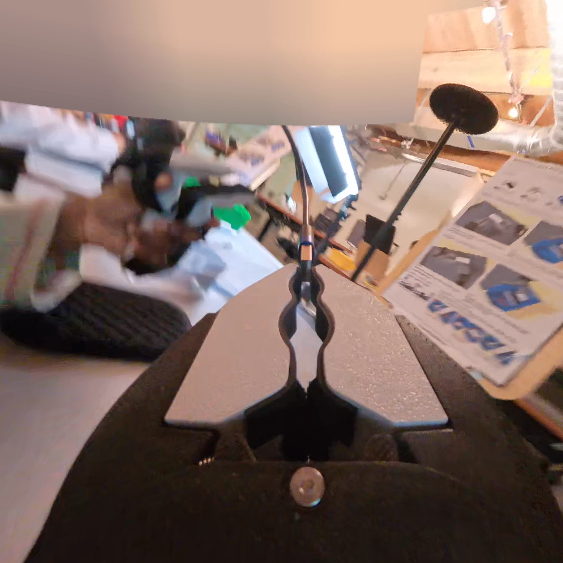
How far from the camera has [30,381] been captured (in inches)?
9.82

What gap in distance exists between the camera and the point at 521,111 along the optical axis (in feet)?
9.652

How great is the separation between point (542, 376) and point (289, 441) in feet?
1.338

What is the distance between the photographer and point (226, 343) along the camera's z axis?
85mm

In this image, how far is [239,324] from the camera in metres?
0.092

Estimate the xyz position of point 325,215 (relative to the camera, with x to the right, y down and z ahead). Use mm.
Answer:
(656, -920, 4056)

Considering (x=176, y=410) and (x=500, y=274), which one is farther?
(x=500, y=274)

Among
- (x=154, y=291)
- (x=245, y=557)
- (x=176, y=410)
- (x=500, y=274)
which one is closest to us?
(x=245, y=557)

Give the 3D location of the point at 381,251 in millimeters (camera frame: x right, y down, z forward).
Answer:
(759, -223, 2113)

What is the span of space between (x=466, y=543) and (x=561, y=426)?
1802 mm

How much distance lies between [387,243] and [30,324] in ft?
6.747

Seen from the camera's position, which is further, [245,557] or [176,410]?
[176,410]

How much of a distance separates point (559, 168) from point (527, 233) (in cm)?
16.3

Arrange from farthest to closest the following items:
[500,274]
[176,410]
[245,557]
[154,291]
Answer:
[500,274] → [154,291] → [176,410] → [245,557]

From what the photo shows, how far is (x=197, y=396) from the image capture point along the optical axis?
71mm

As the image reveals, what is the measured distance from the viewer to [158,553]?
1.72 inches

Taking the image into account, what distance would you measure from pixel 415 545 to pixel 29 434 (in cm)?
26.7

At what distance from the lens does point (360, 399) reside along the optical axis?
6.7 centimetres

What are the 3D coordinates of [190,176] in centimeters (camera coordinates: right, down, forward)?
(-7.7, -9.1, 26.4)

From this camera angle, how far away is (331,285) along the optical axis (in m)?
0.109

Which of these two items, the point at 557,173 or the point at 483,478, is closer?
the point at 483,478

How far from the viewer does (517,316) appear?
46.7 centimetres

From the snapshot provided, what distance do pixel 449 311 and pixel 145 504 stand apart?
602 millimetres
